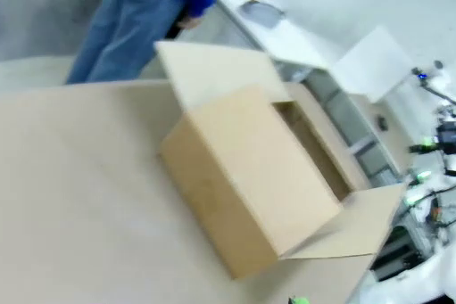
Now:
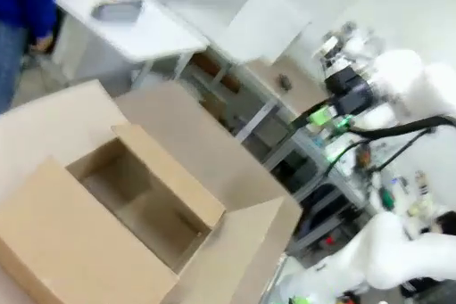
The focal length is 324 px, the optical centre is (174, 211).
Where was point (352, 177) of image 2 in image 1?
[423, 226]
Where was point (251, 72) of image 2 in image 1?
[354, 104]
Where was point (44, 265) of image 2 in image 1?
[236, 165]
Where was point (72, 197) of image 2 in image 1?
[269, 120]
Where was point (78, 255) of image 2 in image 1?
[267, 166]
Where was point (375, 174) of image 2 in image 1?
[440, 229]
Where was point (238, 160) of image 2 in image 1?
[350, 166]
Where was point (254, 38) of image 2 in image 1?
[361, 75]
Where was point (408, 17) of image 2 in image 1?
out of view
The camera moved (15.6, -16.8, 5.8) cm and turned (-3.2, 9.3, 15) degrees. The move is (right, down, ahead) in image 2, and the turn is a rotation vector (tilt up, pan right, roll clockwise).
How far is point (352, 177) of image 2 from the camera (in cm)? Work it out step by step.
In image 1: (423, 226)
Lens distortion: too large to triangulate
Depth by eye ≈ 175.6 cm
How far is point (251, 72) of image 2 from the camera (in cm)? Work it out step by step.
In image 1: (354, 104)
Lens distortion: too large to triangulate
Depth by eye ≈ 166.2 cm
